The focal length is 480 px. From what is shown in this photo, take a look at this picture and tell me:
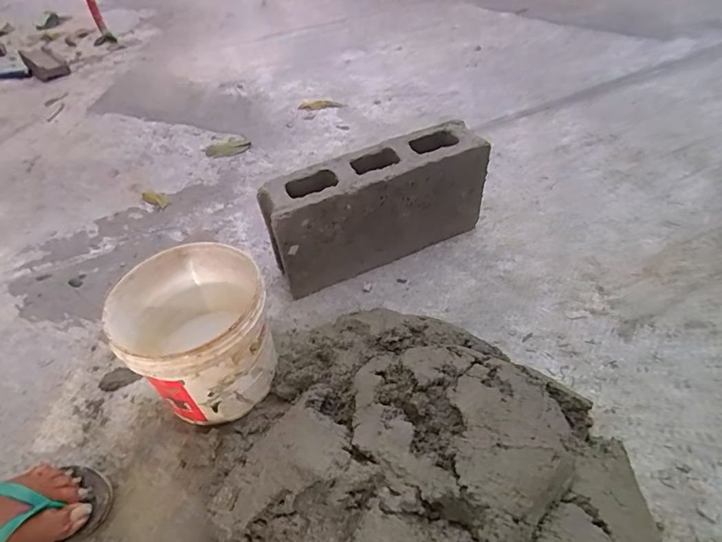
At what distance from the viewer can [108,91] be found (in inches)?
64.73

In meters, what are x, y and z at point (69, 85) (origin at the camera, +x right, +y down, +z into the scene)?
(-1.032, -0.655, 1.683)

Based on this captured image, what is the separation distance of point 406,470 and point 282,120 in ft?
3.69

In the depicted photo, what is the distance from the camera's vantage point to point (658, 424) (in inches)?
25.14

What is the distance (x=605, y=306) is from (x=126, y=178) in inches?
43.98

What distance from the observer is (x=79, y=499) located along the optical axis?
1.986 ft

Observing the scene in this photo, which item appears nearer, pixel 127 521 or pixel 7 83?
pixel 127 521

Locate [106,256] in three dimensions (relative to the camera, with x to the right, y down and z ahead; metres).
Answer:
(-0.531, -0.029, 0.992)

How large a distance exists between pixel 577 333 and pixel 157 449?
0.66 metres

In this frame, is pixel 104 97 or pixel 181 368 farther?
pixel 104 97

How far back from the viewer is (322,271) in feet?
2.68

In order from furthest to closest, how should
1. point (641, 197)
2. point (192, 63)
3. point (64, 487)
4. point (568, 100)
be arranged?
point (192, 63), point (568, 100), point (641, 197), point (64, 487)

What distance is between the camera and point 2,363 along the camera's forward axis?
80.6 centimetres

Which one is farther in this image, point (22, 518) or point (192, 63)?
point (192, 63)

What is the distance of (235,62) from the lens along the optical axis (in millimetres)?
1692

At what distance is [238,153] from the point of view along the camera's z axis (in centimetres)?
125.1

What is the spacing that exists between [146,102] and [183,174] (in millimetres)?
552

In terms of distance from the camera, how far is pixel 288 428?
1.819 ft

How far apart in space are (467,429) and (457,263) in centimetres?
43.5

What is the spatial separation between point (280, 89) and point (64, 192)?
73.5 cm

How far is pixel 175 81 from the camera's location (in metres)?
1.64

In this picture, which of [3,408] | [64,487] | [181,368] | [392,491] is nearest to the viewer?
[392,491]

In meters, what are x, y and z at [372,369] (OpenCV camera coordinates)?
(0.014, 0.119, 0.576)
